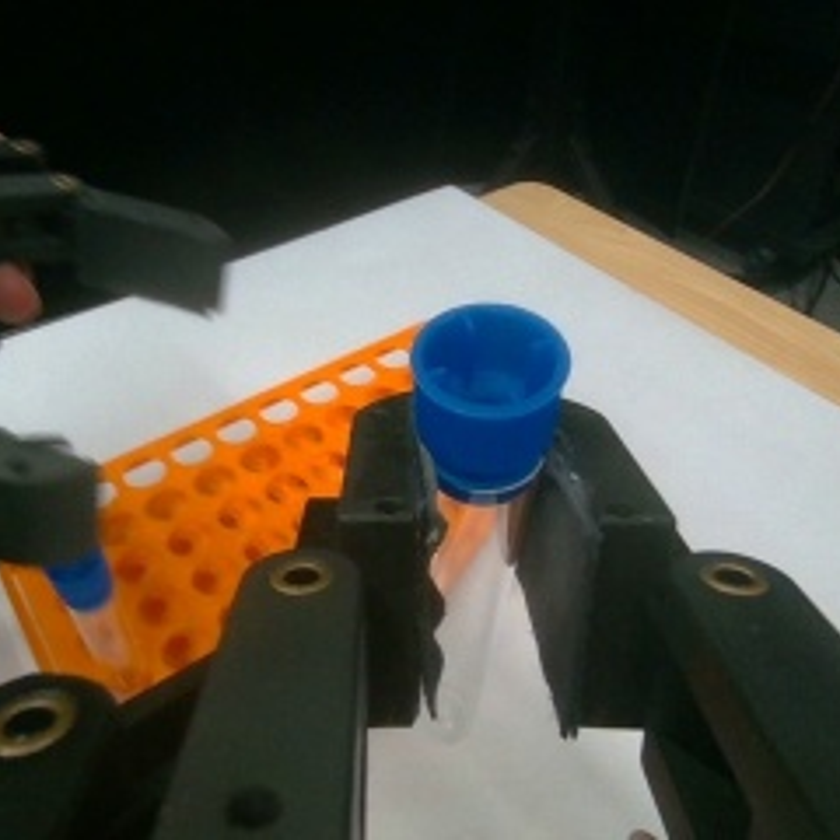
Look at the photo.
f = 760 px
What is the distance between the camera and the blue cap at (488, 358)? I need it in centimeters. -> 7
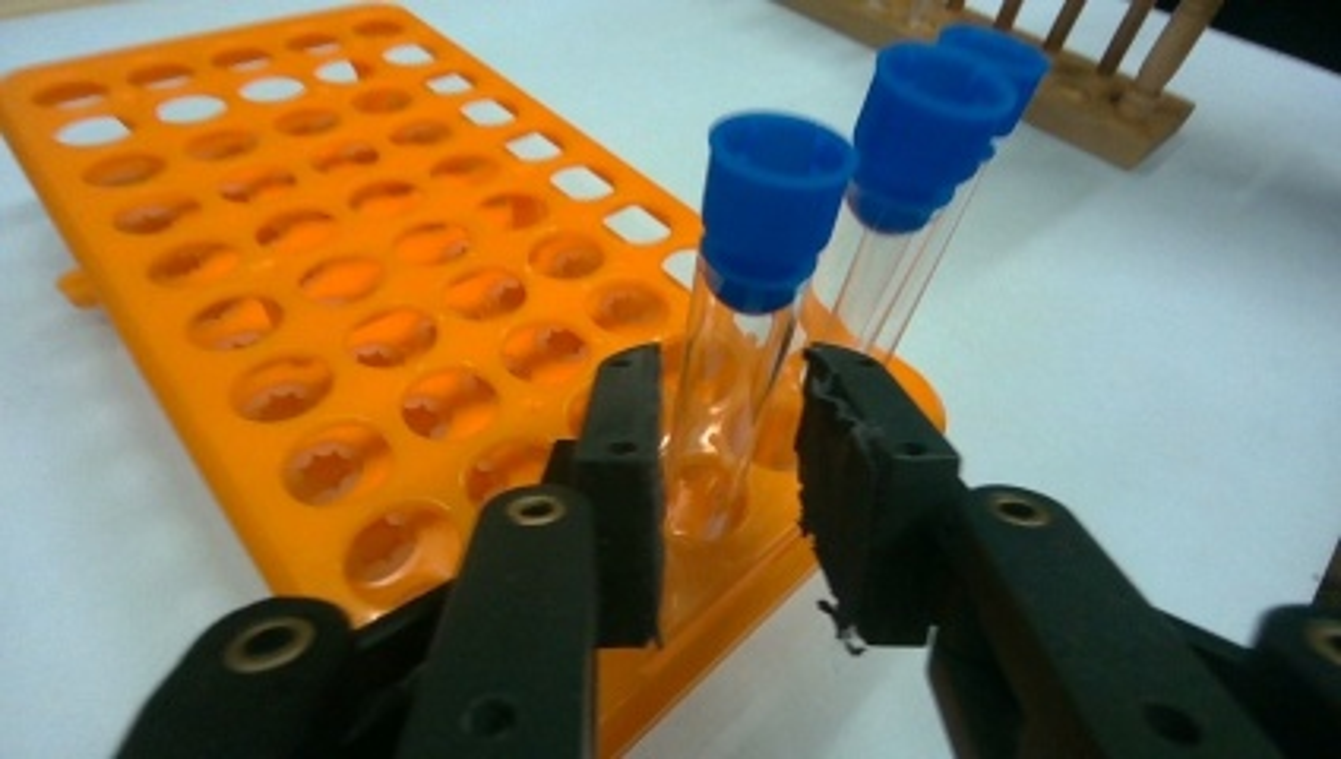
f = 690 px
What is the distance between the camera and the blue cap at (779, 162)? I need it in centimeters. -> 7
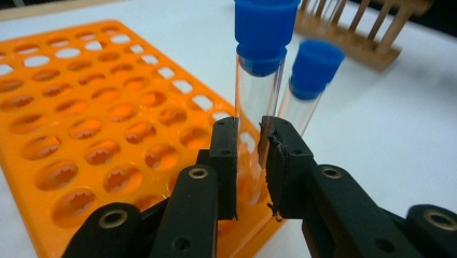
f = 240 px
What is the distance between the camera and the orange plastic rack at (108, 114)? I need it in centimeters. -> 15
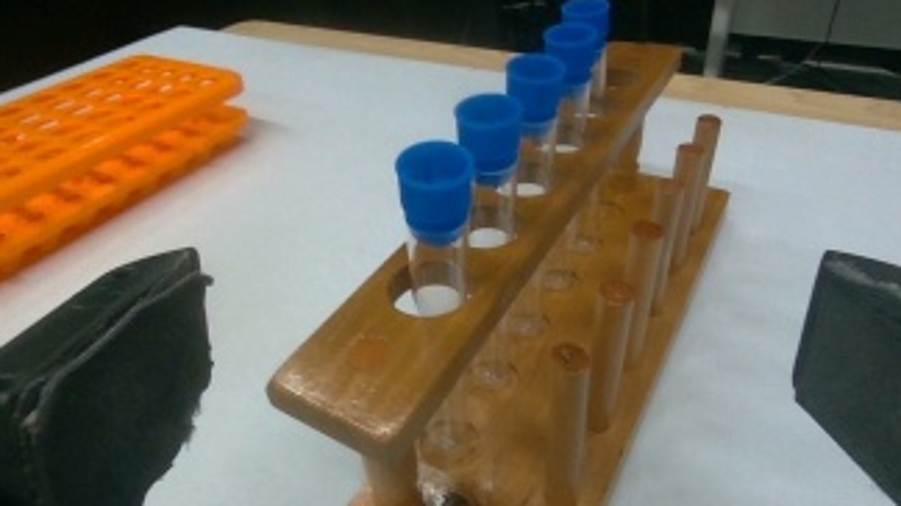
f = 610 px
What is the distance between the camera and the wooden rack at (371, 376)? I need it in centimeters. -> 13
